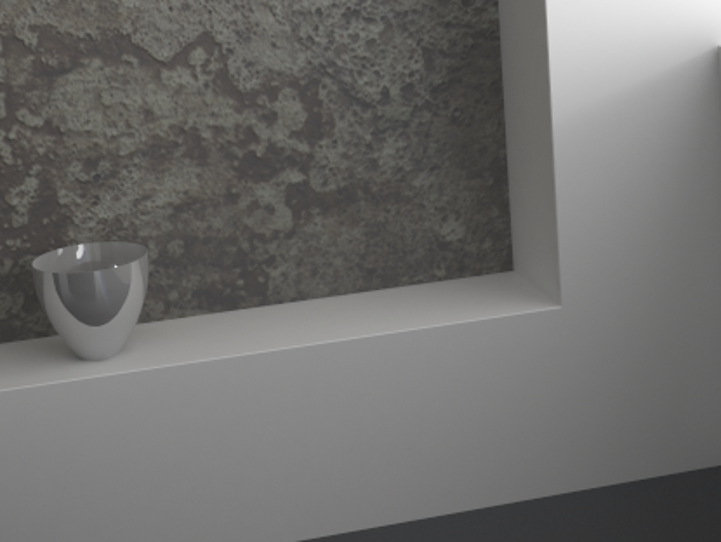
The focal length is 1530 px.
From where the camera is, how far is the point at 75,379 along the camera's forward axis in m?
2.84

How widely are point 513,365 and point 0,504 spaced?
999mm

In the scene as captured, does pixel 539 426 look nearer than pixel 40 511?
No

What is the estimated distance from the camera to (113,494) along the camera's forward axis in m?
2.91

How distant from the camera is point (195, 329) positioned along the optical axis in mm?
3071

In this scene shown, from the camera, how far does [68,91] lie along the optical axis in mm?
2977

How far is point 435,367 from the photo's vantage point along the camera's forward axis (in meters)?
3.00

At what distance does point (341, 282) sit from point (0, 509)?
814 mm

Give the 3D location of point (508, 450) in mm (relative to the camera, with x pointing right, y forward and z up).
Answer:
(292, 3083, -350)

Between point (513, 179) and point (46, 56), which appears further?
point (513, 179)

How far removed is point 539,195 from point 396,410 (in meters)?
0.51

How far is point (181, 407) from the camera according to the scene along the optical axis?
9.52 feet

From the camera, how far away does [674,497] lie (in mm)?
3081

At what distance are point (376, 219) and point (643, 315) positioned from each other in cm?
58

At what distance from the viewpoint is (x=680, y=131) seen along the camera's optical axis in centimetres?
300

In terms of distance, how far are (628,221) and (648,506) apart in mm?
554

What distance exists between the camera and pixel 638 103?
9.73 feet

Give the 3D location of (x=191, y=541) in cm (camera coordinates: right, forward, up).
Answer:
(-32, 297, -50)

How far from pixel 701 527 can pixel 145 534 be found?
104cm

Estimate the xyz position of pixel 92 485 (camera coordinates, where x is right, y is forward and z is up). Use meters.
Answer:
(-0.49, 2.90, -0.39)

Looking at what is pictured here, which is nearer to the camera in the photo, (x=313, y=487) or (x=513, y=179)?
(x=313, y=487)
